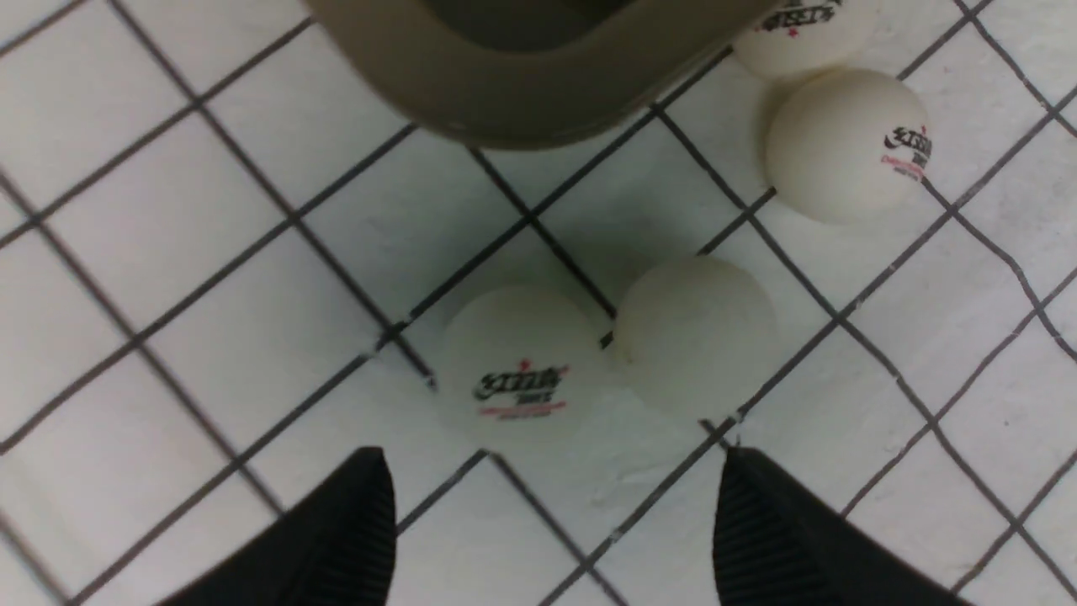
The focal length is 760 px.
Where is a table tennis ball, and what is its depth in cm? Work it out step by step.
Pixel: (846, 140)
Opposite edges: (820, 78), (877, 213)
Span in the image = sqrt((877 - 820)^2 + (213 - 78)^2) = 147 px
True span: about 3.7 cm
Distance from the camera = focal length * true span / span in the image = 760 * 3.7 / 147 = 19.1 cm
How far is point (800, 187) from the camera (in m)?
0.20
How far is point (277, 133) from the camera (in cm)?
20.3
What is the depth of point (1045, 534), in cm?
21.6
